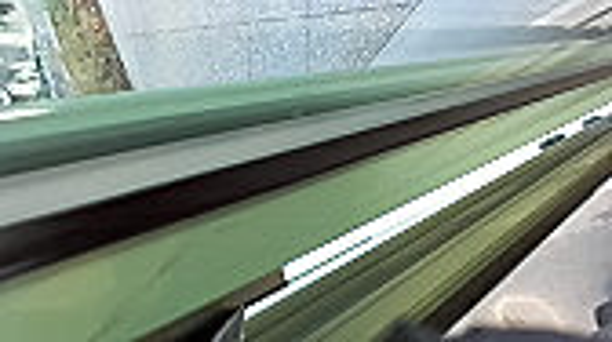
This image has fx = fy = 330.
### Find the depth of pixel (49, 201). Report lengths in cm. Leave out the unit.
13.0

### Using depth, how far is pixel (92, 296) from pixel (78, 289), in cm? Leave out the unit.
0.7

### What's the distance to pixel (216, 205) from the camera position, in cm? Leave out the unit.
16.1

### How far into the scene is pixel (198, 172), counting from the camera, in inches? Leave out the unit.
6.3

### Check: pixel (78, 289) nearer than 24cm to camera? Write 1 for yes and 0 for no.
1

